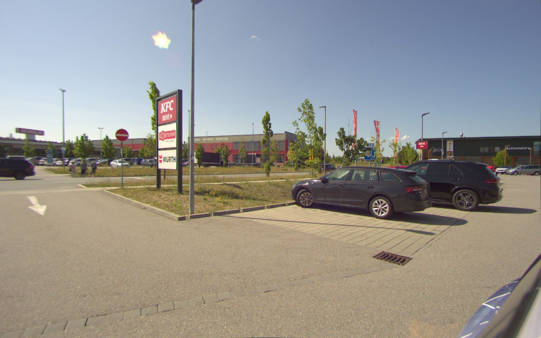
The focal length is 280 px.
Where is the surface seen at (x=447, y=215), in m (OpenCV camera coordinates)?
(5.55, 1.47, 8.60)

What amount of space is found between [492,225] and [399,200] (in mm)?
2304

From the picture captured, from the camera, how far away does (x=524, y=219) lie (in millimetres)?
7875

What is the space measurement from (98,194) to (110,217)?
5735 mm

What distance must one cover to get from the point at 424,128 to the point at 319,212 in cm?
1920

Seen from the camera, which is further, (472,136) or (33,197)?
(472,136)

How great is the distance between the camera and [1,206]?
28.4 feet

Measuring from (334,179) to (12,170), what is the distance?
25.4m

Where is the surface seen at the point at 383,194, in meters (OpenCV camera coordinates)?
(3.36, 0.79, 8.03)

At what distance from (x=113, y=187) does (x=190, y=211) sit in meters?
9.79

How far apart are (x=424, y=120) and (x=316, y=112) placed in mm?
11352

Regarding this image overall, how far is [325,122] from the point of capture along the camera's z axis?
1107 inches

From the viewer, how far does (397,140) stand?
3382cm

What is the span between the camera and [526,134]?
7461 cm

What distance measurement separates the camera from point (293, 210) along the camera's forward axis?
9025 mm

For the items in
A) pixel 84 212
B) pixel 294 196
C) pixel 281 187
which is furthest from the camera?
pixel 281 187

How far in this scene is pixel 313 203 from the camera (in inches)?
383

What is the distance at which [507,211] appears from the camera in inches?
375

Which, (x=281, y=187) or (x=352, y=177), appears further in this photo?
(x=281, y=187)

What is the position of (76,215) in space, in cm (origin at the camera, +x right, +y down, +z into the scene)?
(-510, 128, 750)

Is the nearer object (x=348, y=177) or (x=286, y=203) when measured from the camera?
(x=348, y=177)

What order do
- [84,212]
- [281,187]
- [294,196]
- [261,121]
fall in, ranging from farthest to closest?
[261,121]
[281,187]
[294,196]
[84,212]

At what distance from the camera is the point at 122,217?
7346 millimetres
